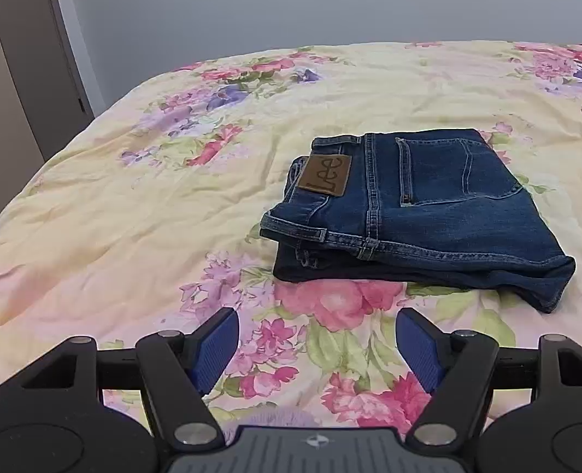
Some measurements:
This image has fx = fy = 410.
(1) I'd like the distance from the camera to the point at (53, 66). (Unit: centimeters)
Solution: 222.0 cm
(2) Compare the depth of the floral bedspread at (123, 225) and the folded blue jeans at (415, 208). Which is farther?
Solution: the floral bedspread
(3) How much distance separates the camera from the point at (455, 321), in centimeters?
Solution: 29.6 cm
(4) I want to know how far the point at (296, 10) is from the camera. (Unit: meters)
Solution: 1.939 m
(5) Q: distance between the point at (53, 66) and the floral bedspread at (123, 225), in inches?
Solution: 97.8 in
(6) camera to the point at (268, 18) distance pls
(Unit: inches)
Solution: 79.2 in
